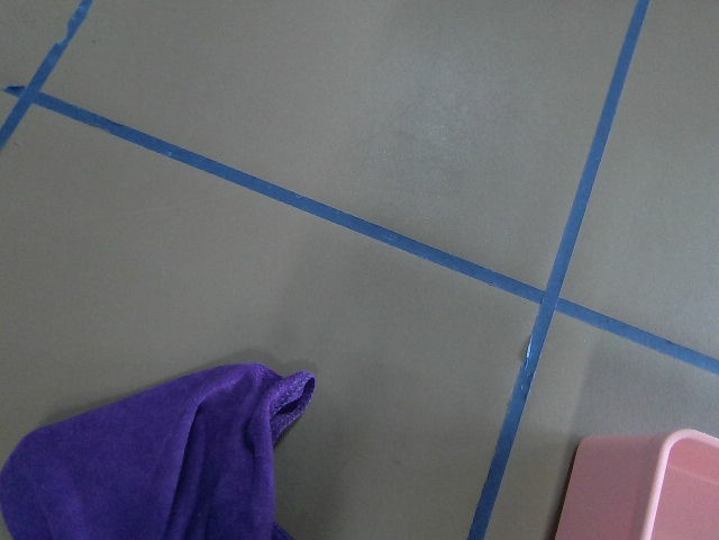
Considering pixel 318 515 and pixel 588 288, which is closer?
pixel 318 515

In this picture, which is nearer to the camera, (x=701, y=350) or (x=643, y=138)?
(x=701, y=350)

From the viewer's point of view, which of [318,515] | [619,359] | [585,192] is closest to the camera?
[318,515]

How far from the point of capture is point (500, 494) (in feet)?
1.085

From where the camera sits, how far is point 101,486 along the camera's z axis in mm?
304

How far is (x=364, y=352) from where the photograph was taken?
34.6cm

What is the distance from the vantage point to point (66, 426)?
1.022 feet

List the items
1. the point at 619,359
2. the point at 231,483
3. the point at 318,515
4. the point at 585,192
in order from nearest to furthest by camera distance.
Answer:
the point at 231,483, the point at 318,515, the point at 619,359, the point at 585,192

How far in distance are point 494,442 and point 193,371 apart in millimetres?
201

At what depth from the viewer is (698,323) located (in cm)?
36.5

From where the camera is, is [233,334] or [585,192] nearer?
[233,334]

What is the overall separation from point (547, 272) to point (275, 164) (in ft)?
0.681

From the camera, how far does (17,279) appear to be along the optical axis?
13.50 inches

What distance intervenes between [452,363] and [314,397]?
0.094 meters

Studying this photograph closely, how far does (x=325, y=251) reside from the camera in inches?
14.18

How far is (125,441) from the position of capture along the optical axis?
31.1 cm

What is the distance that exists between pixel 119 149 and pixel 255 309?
152mm

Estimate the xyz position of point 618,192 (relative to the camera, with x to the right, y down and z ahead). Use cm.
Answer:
(19.0, -5.6, 38.3)

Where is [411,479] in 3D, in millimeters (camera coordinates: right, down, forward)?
(32, 134, 330)

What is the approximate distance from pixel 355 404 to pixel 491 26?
1.009 feet

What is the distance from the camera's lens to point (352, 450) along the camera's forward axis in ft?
1.090

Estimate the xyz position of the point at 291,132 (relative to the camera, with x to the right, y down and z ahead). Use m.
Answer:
(-0.051, -0.099, 0.379)

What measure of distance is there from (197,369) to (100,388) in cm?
6.2
